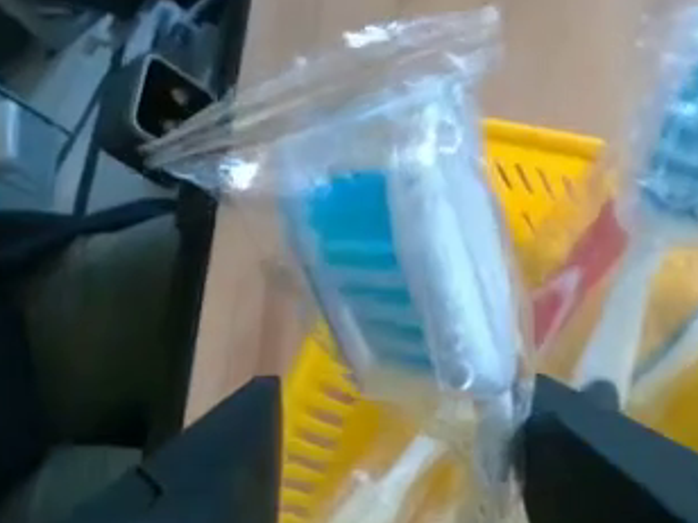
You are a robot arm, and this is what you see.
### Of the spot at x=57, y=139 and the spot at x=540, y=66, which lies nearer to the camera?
the spot at x=540, y=66

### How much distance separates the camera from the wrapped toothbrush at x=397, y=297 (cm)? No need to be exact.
10 cm

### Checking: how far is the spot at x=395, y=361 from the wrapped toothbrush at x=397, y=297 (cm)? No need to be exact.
1 cm

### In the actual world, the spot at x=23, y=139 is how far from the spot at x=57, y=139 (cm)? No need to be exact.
157 cm

